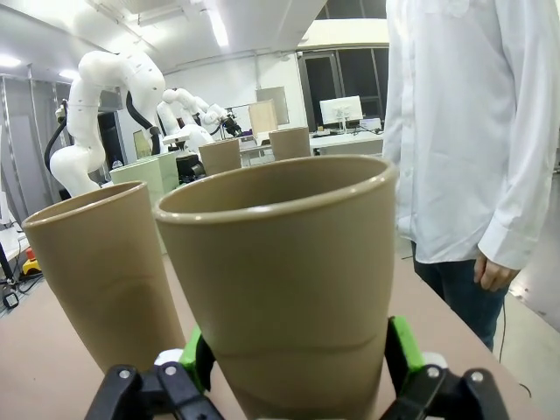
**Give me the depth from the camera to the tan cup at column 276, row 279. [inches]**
The tan cup at column 276, row 279 sits about 2.7 in away.

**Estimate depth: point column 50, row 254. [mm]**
Its depth is about 132 mm.

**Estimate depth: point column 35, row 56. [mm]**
Approximately 2606 mm.

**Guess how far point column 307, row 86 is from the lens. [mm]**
Estimated at 5832 mm.

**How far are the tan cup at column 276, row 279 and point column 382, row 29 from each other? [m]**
My estimate is 7.015 m.

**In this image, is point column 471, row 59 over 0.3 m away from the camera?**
yes

